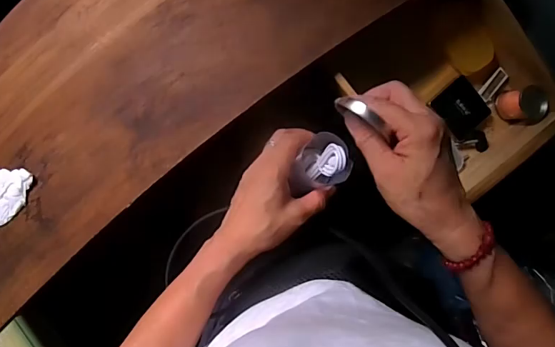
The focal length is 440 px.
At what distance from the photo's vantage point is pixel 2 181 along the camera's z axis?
1.651 ft

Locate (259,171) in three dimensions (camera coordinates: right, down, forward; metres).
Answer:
(-0.016, -0.001, 0.394)

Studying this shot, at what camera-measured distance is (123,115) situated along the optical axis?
0.49 meters

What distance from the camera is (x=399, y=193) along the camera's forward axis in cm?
30.0

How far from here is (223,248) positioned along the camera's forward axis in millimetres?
377

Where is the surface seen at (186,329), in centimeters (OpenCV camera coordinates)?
(-8.0, 13.3, 35.7)

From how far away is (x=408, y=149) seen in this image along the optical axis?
0.30m

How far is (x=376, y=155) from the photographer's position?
1.023 ft

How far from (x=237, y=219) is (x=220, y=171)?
286 mm

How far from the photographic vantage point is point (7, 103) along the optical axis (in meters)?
0.51

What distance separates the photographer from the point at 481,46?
577 millimetres

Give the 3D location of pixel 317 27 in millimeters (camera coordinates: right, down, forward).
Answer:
(43, -165, 476)

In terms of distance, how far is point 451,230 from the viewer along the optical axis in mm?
292

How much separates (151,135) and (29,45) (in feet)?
0.76
